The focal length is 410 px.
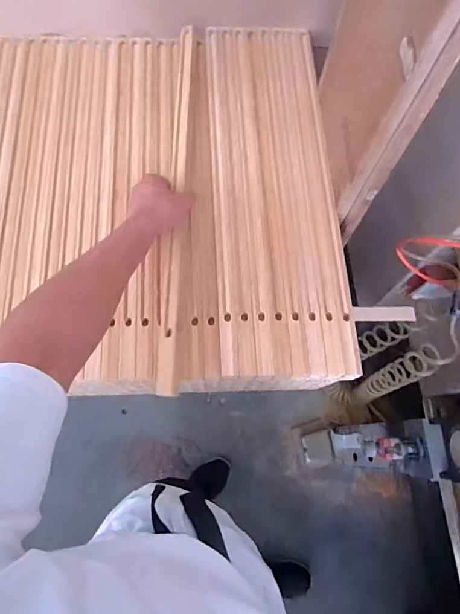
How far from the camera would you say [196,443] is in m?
1.423

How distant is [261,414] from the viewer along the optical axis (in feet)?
4.695

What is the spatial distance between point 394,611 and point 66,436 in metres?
1.235

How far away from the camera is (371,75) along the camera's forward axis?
1.612 ft

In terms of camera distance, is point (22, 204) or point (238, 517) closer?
point (22, 204)

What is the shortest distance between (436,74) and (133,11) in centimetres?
65.4

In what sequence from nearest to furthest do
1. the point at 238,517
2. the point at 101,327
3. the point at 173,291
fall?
the point at 101,327 < the point at 173,291 < the point at 238,517

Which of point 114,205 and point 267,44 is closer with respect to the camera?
point 114,205

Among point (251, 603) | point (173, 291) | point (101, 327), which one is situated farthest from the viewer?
point (173, 291)

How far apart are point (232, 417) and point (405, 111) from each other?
46.41 inches

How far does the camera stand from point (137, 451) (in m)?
1.387

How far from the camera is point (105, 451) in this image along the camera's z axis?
4.957 feet

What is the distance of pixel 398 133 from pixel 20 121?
640mm

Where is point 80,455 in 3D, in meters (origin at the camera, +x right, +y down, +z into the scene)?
(-0.548, 0.544, 1.488)

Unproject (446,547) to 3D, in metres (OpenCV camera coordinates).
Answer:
(0.581, 0.644, 1.089)

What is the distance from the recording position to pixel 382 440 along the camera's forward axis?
3.307 ft

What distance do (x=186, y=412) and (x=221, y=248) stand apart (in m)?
0.954

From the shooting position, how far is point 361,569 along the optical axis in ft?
4.368

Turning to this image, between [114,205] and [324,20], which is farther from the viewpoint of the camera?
[324,20]

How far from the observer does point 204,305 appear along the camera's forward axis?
0.603m

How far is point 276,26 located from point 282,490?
1.298 meters

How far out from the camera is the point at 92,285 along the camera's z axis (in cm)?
41.6

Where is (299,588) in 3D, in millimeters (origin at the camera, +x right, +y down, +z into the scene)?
(219, 893, 1287)
